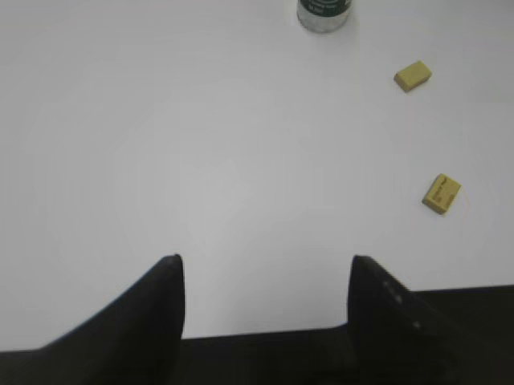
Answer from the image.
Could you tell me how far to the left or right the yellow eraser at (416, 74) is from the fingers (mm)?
161 millimeters right
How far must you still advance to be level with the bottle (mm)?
approximately 355 millimeters
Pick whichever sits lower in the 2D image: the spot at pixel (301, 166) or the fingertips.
the fingertips
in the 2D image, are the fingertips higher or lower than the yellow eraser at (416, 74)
lower
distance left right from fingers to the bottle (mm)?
65 millimeters right
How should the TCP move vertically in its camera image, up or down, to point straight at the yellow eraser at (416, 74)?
up
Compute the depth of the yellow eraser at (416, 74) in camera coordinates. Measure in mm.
approximately 412 millimeters
